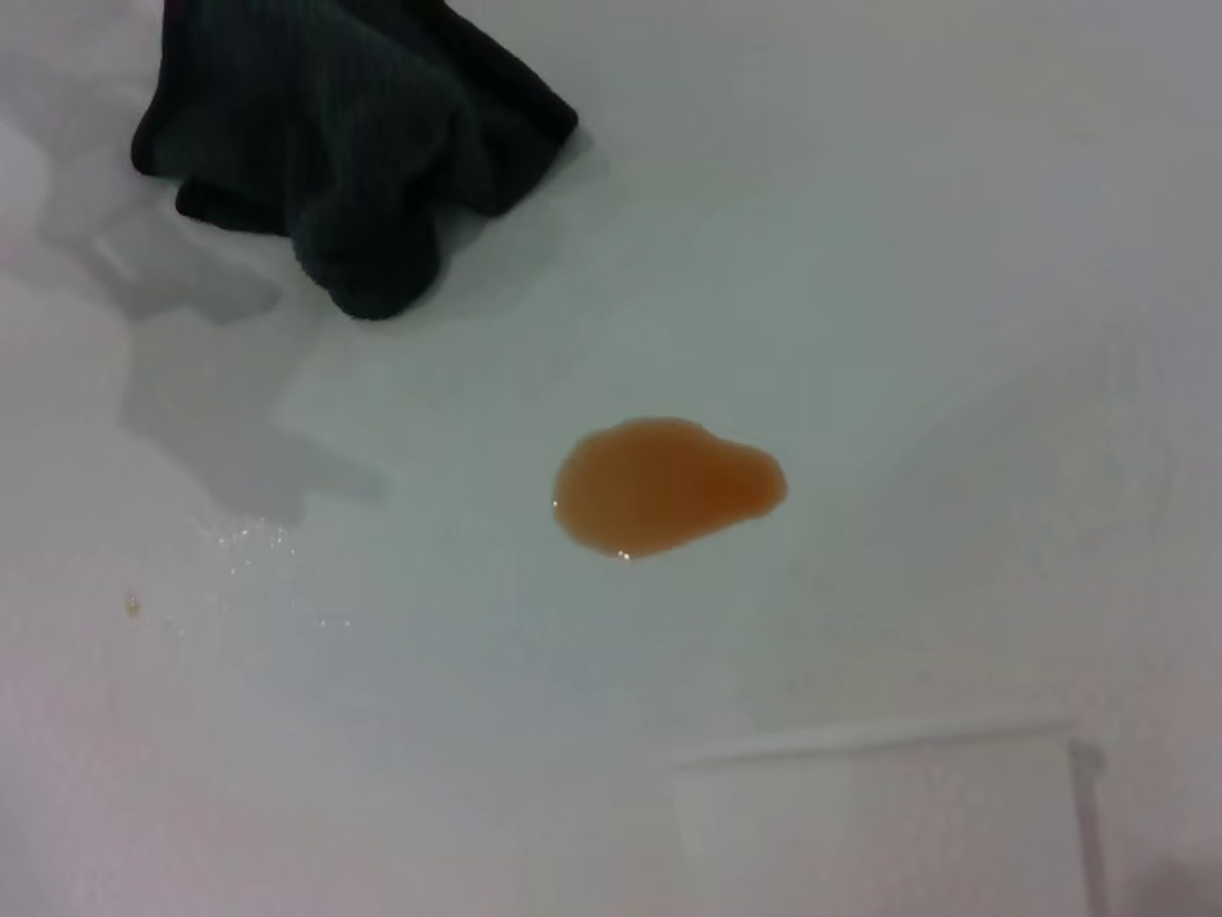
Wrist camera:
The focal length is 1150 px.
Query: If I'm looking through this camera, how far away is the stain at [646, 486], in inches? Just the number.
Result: 9.9
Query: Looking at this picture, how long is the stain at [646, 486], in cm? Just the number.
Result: 4.5
